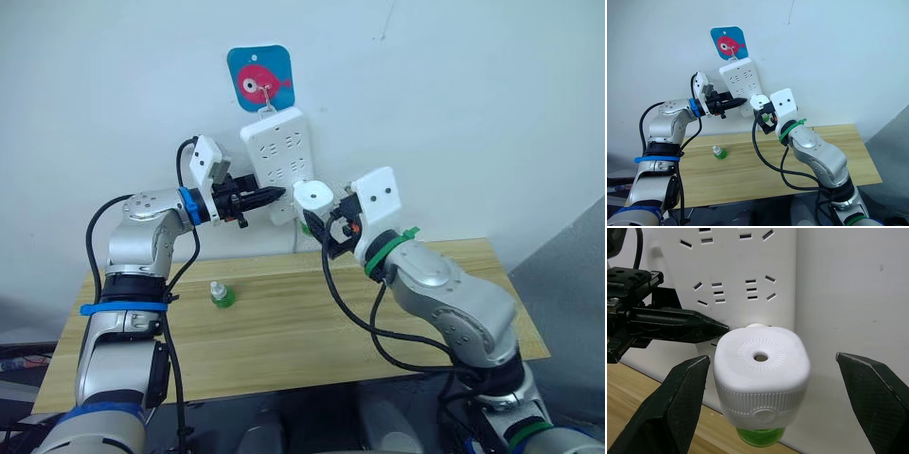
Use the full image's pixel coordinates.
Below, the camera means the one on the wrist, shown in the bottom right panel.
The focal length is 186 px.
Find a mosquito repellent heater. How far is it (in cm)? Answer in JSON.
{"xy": [761, 370], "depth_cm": 9.4}
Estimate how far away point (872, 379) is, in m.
0.07
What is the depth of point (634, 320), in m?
0.13
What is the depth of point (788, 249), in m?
0.12
